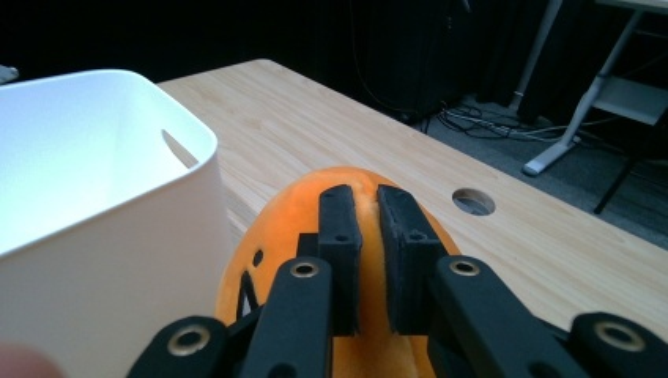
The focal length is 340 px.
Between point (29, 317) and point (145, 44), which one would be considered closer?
point (29, 317)

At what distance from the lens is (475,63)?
78.97 inches

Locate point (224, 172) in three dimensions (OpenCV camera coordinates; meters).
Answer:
(-0.134, -0.020, 0.422)

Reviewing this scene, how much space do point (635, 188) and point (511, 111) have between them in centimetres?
77.3

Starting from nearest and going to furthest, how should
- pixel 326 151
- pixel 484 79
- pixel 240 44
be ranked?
pixel 326 151 → pixel 240 44 → pixel 484 79

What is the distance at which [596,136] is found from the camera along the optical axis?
184.1cm

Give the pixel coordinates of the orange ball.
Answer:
(292, 205)

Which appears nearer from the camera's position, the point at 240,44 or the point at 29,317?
the point at 29,317

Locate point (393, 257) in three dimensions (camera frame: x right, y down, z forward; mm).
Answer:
(14, 16, 81)

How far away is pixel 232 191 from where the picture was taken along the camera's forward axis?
39.5 centimetres

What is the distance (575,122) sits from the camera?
1684 mm

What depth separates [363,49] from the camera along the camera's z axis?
176.7 centimetres

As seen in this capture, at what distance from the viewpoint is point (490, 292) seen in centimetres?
6.2

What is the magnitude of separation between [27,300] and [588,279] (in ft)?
1.371

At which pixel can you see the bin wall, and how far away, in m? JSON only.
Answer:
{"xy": [118, 237], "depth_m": 0.164}

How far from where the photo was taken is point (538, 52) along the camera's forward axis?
192.6 cm

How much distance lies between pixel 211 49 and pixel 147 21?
28.2cm

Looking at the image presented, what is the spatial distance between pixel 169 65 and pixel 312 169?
1287 millimetres

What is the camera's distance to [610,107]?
1558 mm
